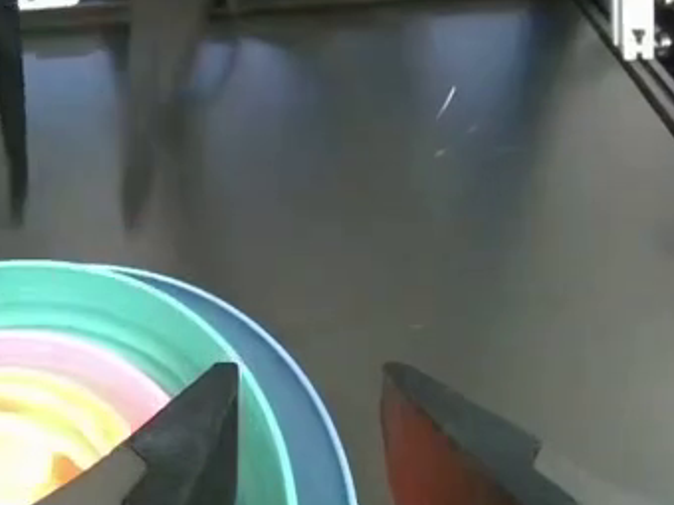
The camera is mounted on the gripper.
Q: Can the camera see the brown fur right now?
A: No.
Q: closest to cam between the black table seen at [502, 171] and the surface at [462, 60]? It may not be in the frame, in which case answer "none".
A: The black table seen at [502, 171].
